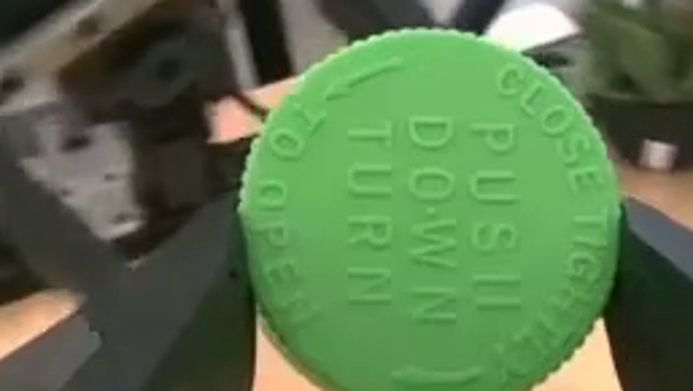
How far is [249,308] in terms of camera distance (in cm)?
9.6

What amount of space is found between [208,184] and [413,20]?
387 millimetres

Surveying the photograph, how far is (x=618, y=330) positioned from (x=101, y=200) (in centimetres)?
49.3

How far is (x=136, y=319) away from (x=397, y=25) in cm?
9.9

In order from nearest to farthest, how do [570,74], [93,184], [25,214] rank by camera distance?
[25,214] < [570,74] < [93,184]

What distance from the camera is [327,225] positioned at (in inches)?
3.93

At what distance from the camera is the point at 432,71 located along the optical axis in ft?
0.326

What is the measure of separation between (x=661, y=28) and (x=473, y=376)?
1.386 feet

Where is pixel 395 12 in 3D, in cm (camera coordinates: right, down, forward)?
(0.9, -3.5, 16.3)

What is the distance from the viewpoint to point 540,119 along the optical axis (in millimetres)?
99

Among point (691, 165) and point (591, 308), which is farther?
point (691, 165)

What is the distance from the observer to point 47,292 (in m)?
0.518

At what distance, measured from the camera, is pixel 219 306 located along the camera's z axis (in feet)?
0.275

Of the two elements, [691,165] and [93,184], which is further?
[93,184]

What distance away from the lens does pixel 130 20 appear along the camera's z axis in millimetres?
203

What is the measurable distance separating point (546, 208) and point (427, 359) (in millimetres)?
22

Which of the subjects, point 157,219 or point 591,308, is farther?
point 157,219

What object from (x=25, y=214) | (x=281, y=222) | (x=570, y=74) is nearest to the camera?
(x=281, y=222)

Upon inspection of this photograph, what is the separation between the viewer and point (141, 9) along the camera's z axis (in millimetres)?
200

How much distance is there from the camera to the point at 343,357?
100 millimetres

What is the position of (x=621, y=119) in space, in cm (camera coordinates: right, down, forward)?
(15.9, -4.4, 50.1)

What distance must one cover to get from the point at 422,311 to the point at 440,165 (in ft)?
0.054

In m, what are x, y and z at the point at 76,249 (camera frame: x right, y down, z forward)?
(-0.047, 0.009, 0.153)
